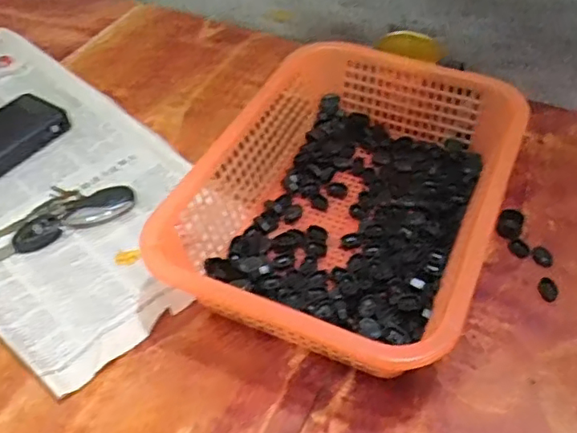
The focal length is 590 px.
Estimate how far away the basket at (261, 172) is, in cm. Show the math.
Endpoints: (148, 218), (465, 323)
Actual size ≈ 31.0 cm
Size in pixels = sqrt((465 - 148)^2 + (323 - 218)^2) = 334 px
Depth = focal length * actual size / size in pixels = 590 * 31.0 / 334 = 54.8 cm
